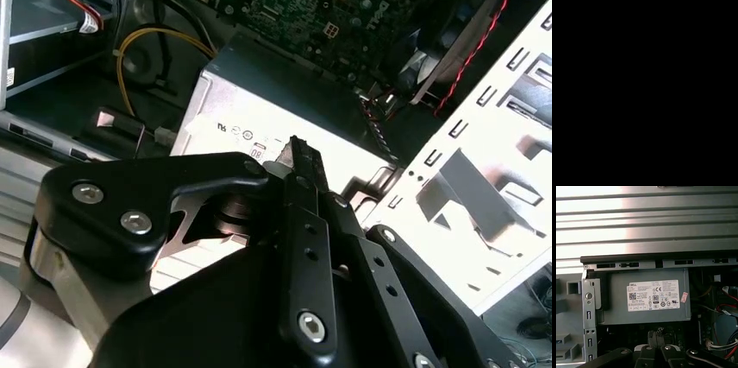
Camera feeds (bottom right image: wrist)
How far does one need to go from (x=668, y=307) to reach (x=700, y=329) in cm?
16.6

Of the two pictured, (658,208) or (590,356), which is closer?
(590,356)

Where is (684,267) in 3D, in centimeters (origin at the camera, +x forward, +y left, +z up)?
(22.0, -5.5, 1.4)

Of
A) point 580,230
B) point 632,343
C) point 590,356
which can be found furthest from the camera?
point 580,230

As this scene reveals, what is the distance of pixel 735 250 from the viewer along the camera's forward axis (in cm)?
21.8

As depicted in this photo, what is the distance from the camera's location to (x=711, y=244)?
39.0 cm

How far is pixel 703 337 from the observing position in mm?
349

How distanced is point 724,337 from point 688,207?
1.121 feet

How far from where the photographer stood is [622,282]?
0.222 metres

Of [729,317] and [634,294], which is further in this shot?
[729,317]

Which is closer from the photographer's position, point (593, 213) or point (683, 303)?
point (683, 303)

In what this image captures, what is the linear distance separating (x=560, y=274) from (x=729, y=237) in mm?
445

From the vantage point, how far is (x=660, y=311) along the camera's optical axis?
0.223 meters

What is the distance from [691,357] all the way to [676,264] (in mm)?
140

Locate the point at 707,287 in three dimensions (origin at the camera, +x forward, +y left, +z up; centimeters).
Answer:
(37.4, -15.1, -2.7)

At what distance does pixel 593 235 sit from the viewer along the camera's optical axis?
0.383m

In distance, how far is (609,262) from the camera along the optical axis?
21.4cm

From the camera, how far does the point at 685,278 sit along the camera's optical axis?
22.6 centimetres

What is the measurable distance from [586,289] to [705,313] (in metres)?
0.277

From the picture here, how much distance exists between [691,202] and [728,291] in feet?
0.806

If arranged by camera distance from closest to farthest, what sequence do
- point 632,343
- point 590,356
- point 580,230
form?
point 590,356 → point 632,343 → point 580,230

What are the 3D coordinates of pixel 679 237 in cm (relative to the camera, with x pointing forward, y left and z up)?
(38.9, -8.4, 10.3)

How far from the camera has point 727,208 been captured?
39.6 centimetres
